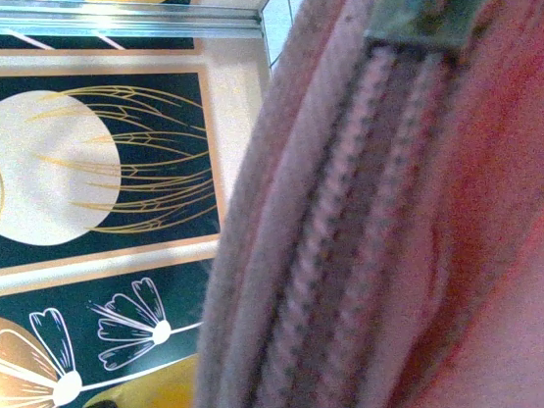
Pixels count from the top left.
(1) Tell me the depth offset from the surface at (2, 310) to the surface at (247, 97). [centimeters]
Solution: around 17.9 centimetres
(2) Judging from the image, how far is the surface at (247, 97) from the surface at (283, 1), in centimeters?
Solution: around 19.8 centimetres
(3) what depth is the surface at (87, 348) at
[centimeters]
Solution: around 62.3 centimetres
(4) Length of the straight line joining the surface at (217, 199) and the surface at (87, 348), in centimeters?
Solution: around 33.9 centimetres
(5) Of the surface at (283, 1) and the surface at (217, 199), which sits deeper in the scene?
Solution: the surface at (217, 199)
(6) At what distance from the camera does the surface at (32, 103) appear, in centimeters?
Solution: around 62.2 centimetres
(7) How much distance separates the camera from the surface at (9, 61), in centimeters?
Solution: around 61.3 centimetres
